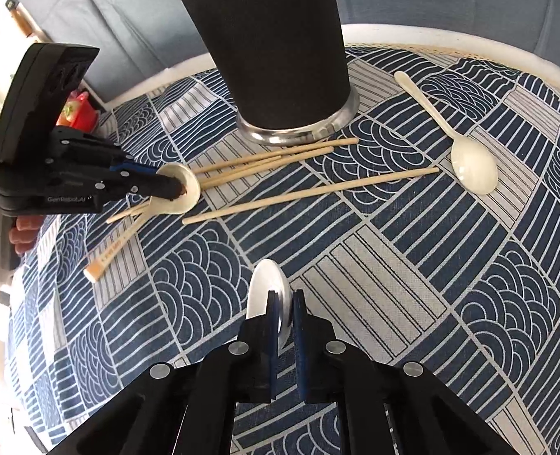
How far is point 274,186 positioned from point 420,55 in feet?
0.83

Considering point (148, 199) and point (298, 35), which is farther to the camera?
point (148, 199)

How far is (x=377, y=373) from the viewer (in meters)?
0.07

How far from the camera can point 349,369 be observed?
0.216 ft

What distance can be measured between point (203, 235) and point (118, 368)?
133mm

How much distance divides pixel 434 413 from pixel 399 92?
24.8cm

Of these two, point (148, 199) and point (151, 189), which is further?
point (148, 199)

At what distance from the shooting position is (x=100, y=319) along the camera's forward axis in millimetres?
176

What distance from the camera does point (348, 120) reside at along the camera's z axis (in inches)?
7.69

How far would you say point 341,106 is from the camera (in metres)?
0.19

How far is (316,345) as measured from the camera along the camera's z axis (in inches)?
3.19

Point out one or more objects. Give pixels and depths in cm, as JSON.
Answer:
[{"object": "cream spoon", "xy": [473, 163], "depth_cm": 13.5}, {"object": "tall black cup", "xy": [269, 44], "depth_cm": 12.9}]

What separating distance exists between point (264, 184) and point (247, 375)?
0.14 m

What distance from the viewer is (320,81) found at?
161 mm

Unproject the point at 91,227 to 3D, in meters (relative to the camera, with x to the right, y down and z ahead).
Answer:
(-0.214, -0.002, 0.232)

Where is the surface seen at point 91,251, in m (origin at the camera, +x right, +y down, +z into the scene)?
(-0.203, 0.024, 0.218)

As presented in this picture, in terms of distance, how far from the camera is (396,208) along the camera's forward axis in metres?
0.15

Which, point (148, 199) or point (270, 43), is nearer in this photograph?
point (270, 43)
